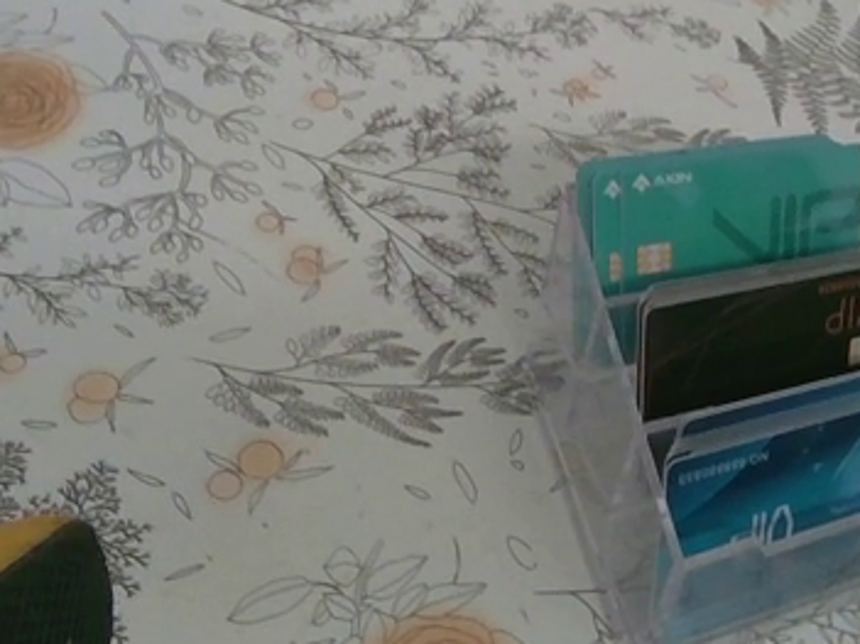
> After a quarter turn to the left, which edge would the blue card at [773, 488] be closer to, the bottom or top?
Top.
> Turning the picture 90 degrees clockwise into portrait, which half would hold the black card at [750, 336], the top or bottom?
Bottom.
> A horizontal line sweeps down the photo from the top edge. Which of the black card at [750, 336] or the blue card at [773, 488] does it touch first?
The black card.
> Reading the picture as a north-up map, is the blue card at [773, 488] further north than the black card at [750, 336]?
No.
